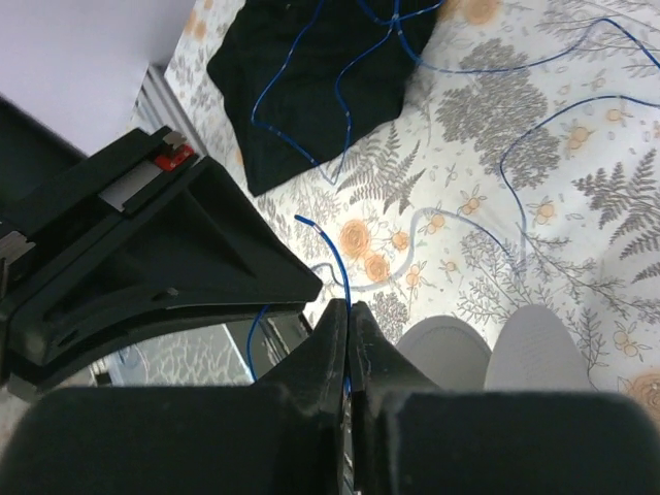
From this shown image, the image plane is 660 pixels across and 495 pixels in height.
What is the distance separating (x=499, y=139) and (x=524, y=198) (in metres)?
0.054

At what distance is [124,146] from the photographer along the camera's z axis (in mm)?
168

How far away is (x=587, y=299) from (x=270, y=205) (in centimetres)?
36.6

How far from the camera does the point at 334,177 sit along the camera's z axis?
485 millimetres

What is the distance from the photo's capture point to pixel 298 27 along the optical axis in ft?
1.545

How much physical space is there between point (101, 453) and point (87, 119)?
887mm

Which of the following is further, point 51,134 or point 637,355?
point 637,355

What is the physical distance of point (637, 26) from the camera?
0.969 feet

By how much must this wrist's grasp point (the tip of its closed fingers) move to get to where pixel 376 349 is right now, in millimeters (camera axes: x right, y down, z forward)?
(3, 2, -53)

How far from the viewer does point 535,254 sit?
0.343 meters

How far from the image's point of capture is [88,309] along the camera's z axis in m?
0.139

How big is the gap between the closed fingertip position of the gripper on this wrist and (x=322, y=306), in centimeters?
35.4

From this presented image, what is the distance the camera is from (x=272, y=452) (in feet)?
0.102

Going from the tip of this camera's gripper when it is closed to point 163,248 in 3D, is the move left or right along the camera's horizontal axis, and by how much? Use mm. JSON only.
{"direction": "left", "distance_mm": 71}

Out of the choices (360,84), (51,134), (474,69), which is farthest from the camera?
(360,84)

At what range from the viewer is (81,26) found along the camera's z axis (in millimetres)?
674

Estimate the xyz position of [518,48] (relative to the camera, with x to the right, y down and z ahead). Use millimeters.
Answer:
(152, -160, 351)

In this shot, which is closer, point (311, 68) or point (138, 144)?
point (138, 144)

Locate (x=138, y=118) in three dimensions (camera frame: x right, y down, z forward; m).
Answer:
(-0.333, -0.226, 0.795)

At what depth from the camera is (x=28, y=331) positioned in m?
0.129

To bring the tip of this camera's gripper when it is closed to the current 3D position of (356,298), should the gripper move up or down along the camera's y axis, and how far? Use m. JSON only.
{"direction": "down", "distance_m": 0.033}

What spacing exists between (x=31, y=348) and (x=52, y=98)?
29.38 inches

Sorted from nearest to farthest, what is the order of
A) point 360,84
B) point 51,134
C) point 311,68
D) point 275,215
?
1. point 51,134
2. point 360,84
3. point 311,68
4. point 275,215

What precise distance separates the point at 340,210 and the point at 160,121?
0.424m

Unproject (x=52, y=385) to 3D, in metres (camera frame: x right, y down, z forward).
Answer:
(-0.097, 0.048, 0.159)

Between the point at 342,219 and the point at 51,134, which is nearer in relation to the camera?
the point at 51,134

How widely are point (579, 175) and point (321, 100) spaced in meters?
0.250
